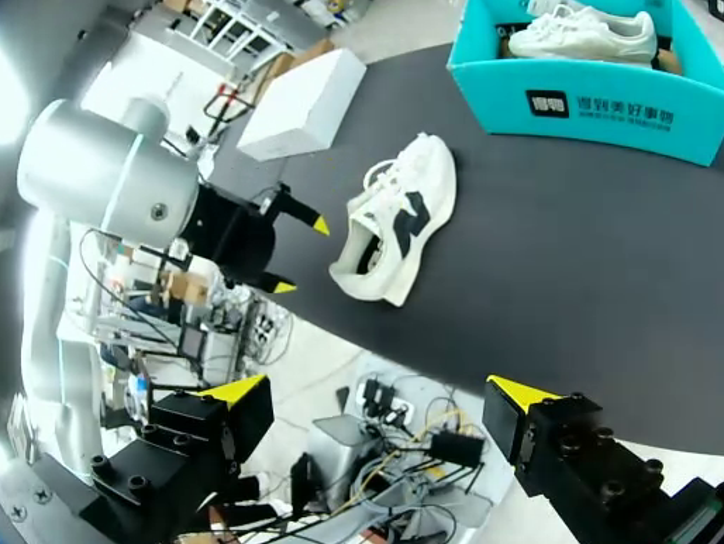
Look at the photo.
Suppose someone insists the shoe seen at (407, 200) is not closer to the camera than the white shoebox. Are they wrong or right? Answer: Wrong
If the photo were rotated 90 degrees clockwise, which would be further right: the shoe or the white shoebox? Answer: The white shoebox
After rotating the image 180 degrees, would the shoe be shown higher than the white shoebox? Answer: Yes
If a portrait-mode effect kept the foreground crisp and blurred the background, which of the shoe or the white shoebox would end up blurrier? Answer: The white shoebox
If a tape measure were stretched from the shoe to the white shoebox, which way would it unroll in the image, left or right? Answer: Left
Suppose wrapping paper unrolled sideways across the frame reached the white shoebox first and the shoe second. Which edge, right or left, did it start at? Answer: Left
